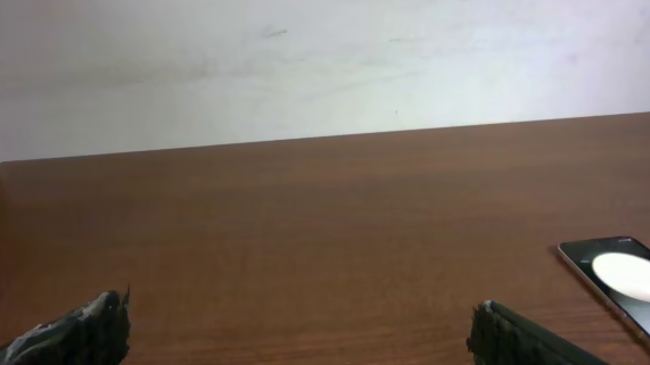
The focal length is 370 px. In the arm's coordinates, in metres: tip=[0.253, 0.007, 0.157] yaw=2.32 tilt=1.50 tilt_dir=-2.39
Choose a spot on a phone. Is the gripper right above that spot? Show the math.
Phone: pixel (623, 271)
Where the gripper would land: below the picture
Offset right in the picture ≈ 0.252 m
Offset up in the picture ≈ 0.167 m
Picture right, in the arm's axes = (cos(yaw), sin(yaw)) = (cos(2.32), sin(2.32)) = (-0.681, 0.732)
Picture up, in the arm's axes = (-sin(yaw), cos(yaw)) = (-0.732, -0.681)
Move = offset right * picture right + offset up * picture up = 0.252 * (-0.681, 0.732) + 0.167 * (-0.732, -0.681) = (-0.294, 0.071) m
New position = tip + move = (0.253, 0.007) + (-0.294, 0.071) = (-0.041, 0.078) m
Length of the move = sqrt((-0.294)^2 + 0.071^2) = 0.302 m
Lined up (within 0.02 m)? 0.302 >= 0.02, so no
